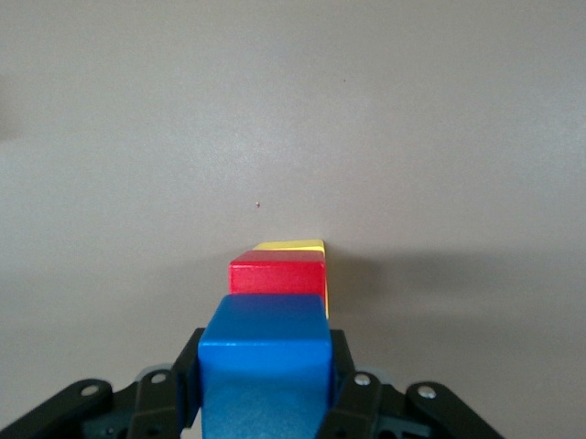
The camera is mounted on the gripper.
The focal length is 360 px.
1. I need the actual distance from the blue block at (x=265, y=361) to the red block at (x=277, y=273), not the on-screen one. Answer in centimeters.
5.6 centimeters
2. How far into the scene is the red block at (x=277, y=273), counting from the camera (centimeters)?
I'd estimate 17.6 centimeters.
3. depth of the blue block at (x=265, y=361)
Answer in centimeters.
Approximately 12.6 centimeters.
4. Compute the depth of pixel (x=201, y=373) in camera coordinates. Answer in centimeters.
Depth: 13.3 centimeters.
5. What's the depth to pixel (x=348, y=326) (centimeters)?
It's 27.9 centimeters away.
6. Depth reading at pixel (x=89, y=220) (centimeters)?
Roughly 28.8 centimeters from the viewpoint.
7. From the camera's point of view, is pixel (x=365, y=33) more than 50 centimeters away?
no
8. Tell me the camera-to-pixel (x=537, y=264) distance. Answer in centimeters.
Pixel (x=537, y=264) sits about 26.8 centimeters away.
